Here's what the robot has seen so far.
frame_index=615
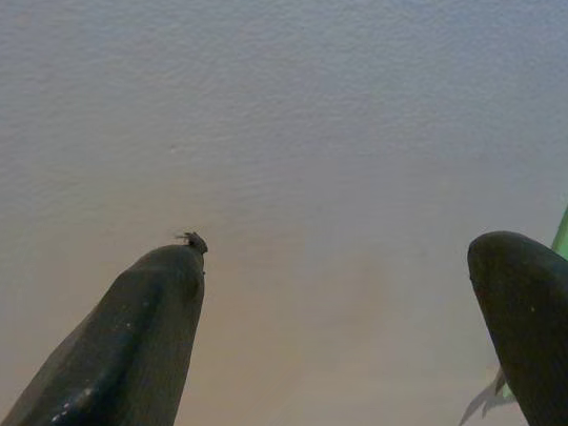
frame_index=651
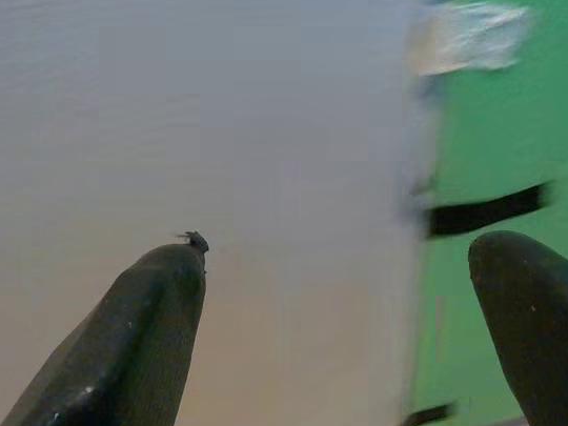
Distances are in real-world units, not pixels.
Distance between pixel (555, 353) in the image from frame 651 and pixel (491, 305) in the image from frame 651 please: roughly 2.3 centimeters
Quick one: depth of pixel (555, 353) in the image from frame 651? Its depth is about 6.7 centimeters.
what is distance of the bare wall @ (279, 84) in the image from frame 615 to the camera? Somewhere near 17.0 centimeters.
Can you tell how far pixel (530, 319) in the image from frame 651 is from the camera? The depth is 7.4 centimeters.
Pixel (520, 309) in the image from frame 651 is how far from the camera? I'd estimate 7.8 centimeters.
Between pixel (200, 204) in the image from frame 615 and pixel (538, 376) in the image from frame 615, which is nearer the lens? Pixel (538, 376) in the image from frame 615 is nearer.
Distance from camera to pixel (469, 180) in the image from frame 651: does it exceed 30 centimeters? No
